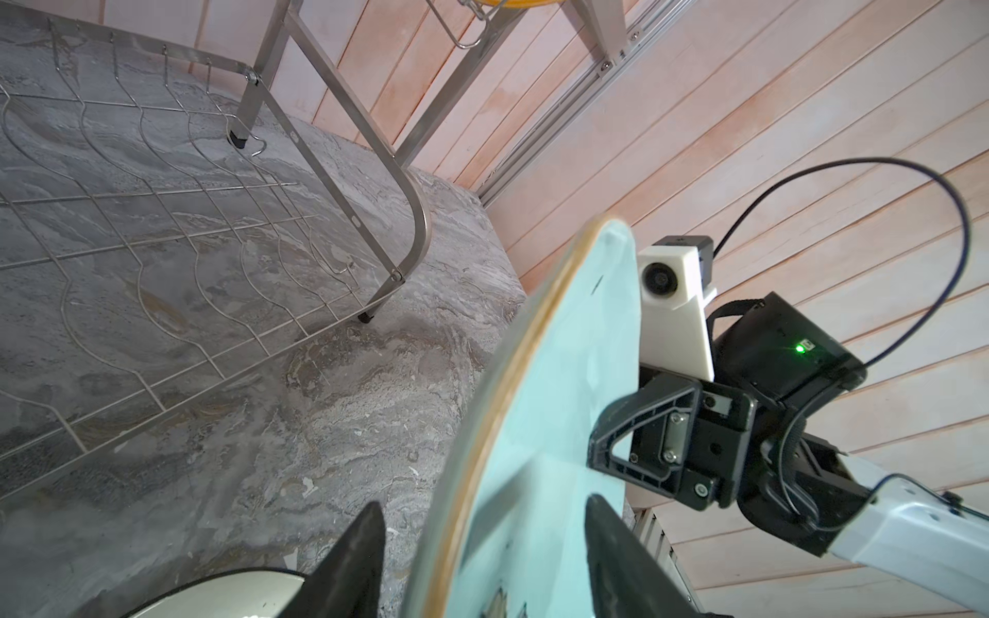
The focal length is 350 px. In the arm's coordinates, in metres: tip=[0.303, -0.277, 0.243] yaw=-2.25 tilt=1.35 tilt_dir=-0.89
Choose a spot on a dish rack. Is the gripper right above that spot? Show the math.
Dish rack: at (166, 284)
Spot straight below the gripper: (233, 613)
Error right in the picture ≈ -0.135 m
Error up in the picture ≈ 0.177 m
Picture right, in the arm's axes = (cos(yaw), sin(yaw)) = (cos(-2.25), sin(-2.25)) = (-0.628, -0.778)
Picture up, in the arm's axes = (-sin(yaw), cos(yaw)) = (0.778, -0.628)
Move = error right × picture right + error up × picture up = -0.135 × (-0.628, -0.778) + 0.177 × (0.778, -0.628) = (0.222, -0.006) m
New position = tip + move = (0.303, -0.277) + (0.222, -0.006) = (0.525, -0.283) m
Length of the move = √(0.222² + (-0.006)²) = 0.222 m
Lined up (within 0.02 m)? 0.222 ≥ 0.02, so no
